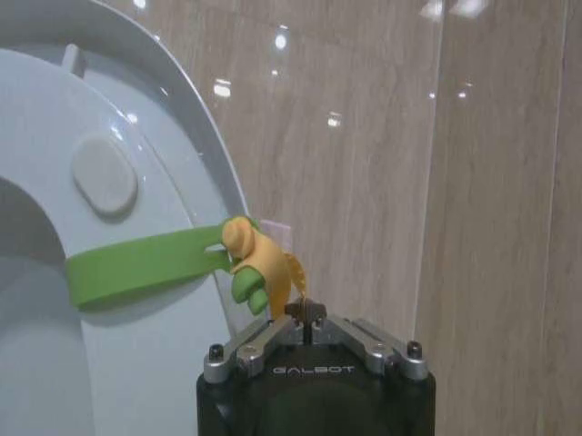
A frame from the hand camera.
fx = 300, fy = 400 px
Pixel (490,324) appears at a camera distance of 44 centimetres.
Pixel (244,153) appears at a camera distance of 55 centimetres.
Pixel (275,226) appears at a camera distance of 54 centimetres.
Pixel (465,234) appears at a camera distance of 52 centimetres.
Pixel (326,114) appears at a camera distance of 56 centimetres.
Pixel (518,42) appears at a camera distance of 45 centimetres.
